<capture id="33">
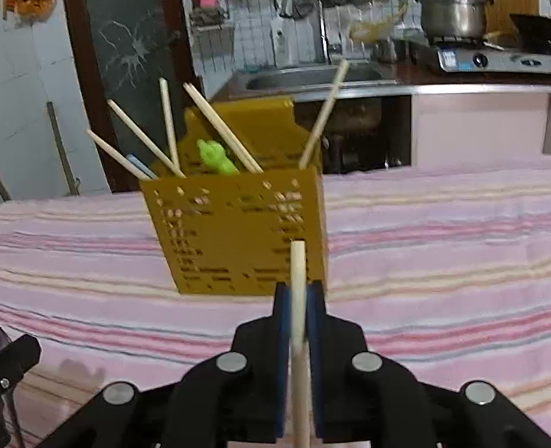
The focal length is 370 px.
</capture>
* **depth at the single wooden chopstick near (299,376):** 11.7cm
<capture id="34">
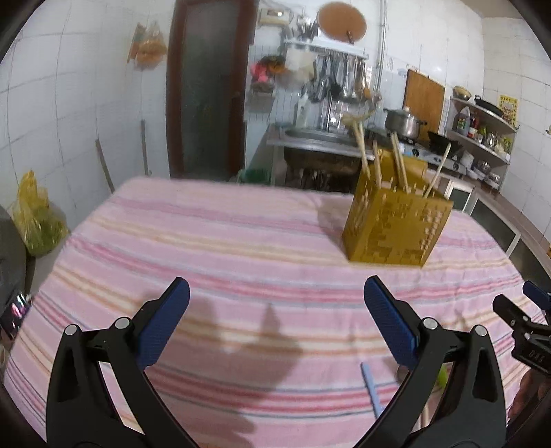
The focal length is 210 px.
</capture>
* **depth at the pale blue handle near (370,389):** 14.6cm
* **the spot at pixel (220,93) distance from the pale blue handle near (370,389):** 168.8cm
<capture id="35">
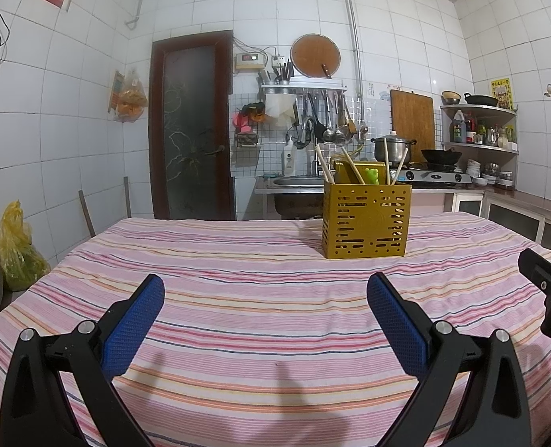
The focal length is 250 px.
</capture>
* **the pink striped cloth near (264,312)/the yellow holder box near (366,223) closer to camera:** the pink striped cloth
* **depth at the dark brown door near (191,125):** 161.7cm
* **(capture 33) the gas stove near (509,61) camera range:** 93.4cm
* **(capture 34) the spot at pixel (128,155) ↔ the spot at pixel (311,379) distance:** 174.4cm
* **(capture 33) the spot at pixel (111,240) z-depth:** 45.6cm
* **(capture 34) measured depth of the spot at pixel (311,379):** 16.4cm
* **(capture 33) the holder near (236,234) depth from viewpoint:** 31.2cm
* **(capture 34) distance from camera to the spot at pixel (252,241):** 33.2cm
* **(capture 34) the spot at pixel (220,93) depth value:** 133.0cm
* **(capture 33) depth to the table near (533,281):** 28.2cm
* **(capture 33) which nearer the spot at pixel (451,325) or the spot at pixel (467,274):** the spot at pixel (451,325)
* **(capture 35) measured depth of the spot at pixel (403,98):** 156.7cm
